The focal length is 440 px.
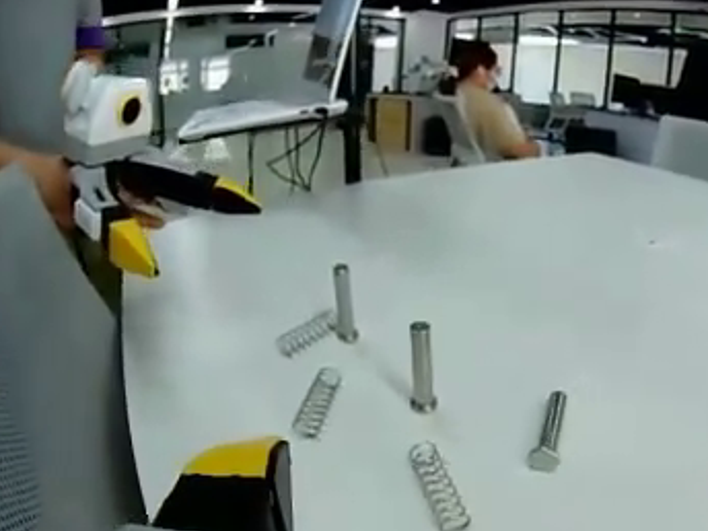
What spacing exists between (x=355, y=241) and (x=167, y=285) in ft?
0.760

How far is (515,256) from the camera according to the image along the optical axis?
1.521ft

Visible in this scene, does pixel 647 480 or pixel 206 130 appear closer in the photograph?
pixel 647 480

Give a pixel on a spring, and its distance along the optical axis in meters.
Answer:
(439,486), 0.200 meters

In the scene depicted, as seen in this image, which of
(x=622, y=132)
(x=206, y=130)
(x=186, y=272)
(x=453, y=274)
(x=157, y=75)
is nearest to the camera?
(x=453, y=274)

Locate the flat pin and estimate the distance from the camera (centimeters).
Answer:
[546,429], 21.7 centimeters

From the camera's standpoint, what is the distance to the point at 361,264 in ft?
1.539

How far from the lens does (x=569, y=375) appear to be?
0.869 feet

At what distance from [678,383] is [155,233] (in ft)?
2.192

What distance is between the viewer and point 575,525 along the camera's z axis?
16.0 cm

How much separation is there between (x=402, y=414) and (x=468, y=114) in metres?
2.000

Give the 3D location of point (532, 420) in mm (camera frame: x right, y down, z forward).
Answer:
(101, 94, 233)

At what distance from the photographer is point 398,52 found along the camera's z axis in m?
5.612

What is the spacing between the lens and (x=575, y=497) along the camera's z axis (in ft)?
0.576

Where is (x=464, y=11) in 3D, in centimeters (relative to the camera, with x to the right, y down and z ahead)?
(135.1, -368.5, 541.0)

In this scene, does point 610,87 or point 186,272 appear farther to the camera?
point 610,87

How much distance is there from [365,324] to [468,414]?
0.433 ft

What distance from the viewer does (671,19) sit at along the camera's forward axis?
3.962 meters

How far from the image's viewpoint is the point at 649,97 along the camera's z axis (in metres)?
4.235
